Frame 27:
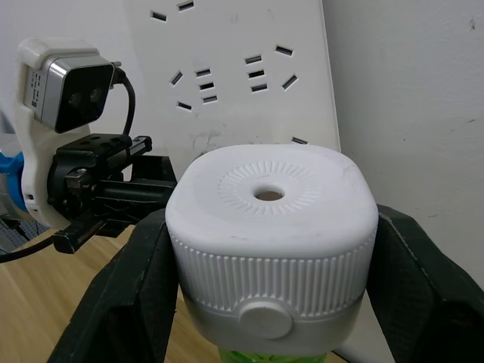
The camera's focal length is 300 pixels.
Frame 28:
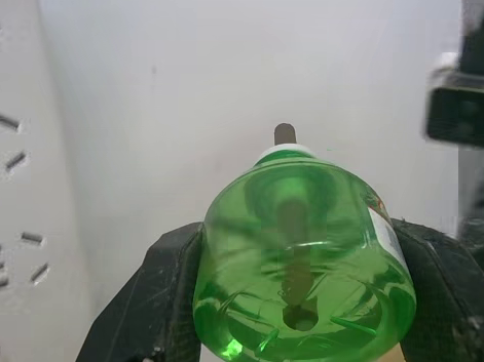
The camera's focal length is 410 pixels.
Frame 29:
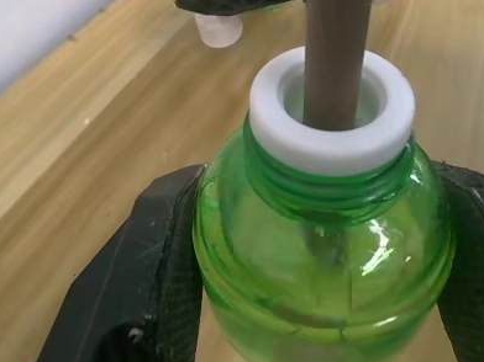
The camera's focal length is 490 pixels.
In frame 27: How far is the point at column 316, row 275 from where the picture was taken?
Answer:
Maybe 6.6 cm.
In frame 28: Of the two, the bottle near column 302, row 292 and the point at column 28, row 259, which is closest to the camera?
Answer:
Going with the bottle near column 302, row 292.
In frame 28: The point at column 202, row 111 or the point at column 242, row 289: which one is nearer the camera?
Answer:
The point at column 242, row 289, I think.
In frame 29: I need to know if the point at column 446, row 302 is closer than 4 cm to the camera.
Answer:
Nope
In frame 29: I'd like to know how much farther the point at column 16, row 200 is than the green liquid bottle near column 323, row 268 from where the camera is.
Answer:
16.5 cm, approximately.
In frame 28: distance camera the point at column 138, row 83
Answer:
Approximately 22.0 cm.
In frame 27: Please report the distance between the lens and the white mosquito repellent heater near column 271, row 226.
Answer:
I'd estimate 6.8 cm.
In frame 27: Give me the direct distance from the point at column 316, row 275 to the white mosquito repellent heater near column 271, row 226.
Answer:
Roughly 1.5 cm in a straight line.
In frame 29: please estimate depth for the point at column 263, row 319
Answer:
Roughly 7.3 cm.
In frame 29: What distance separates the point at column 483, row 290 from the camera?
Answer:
Maybe 6.8 cm.
